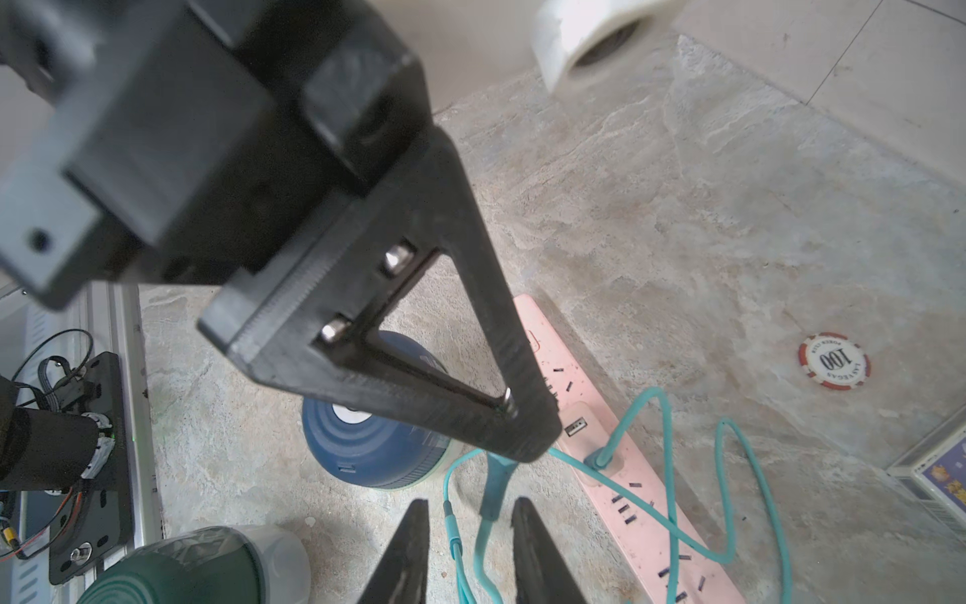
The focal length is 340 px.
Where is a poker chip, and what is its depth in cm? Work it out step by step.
Location: (834, 360)
Endpoints: (819, 383), (848, 339)
Apparent size = sqrt((848 - 819)^2 + (383 - 339)^2) = 53 px
Physical size ≈ 4.0 cm
Depth = focal length * physical size / apparent size = 340 * 4.0 / 53 = 25.7 cm
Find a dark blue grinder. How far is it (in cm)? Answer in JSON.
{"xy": [374, 444], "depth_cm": 17.6}
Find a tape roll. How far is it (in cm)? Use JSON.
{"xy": [590, 31], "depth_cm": 8.8}
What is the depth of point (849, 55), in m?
0.309
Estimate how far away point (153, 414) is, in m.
0.350
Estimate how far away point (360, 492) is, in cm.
28.0
